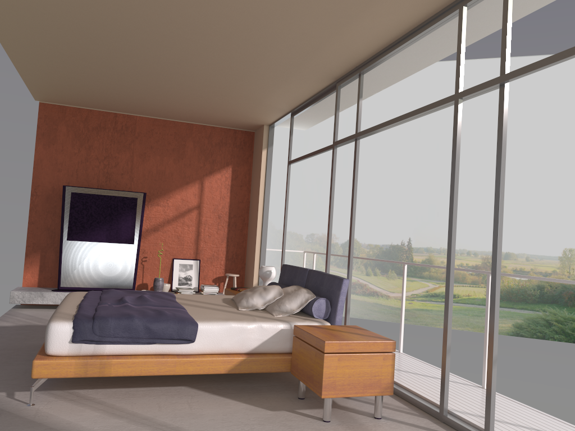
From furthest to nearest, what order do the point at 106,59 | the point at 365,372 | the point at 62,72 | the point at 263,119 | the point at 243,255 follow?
1. the point at 243,255
2. the point at 263,119
3. the point at 62,72
4. the point at 106,59
5. the point at 365,372

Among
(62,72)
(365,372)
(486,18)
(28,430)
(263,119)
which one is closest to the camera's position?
(28,430)

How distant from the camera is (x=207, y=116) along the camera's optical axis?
8.04 m

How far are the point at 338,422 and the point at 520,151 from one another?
2206cm

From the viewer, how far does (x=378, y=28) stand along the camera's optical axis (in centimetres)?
440

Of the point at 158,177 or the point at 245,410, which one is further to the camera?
the point at 158,177

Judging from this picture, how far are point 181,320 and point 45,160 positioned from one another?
17.1 ft

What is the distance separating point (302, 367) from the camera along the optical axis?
3.76 metres

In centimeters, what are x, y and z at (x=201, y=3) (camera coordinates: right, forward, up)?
(-71, 413, 176)

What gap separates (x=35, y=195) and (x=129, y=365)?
5.13 m

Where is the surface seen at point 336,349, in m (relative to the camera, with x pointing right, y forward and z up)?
(0.34, 3.44, -0.93)

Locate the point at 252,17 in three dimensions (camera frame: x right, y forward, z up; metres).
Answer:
(-0.31, 4.33, 1.73)

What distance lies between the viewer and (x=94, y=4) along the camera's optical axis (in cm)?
428

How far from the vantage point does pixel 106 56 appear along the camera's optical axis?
219 inches

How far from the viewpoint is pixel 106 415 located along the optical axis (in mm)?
3310

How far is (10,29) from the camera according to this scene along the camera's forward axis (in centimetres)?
496

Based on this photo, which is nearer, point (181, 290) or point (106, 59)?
point (106, 59)

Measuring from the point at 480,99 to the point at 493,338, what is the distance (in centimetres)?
2236

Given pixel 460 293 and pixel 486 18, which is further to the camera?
pixel 460 293

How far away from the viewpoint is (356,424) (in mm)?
3446

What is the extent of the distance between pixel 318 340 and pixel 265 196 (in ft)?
16.3

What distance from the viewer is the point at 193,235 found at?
849cm

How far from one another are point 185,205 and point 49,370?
5.18m
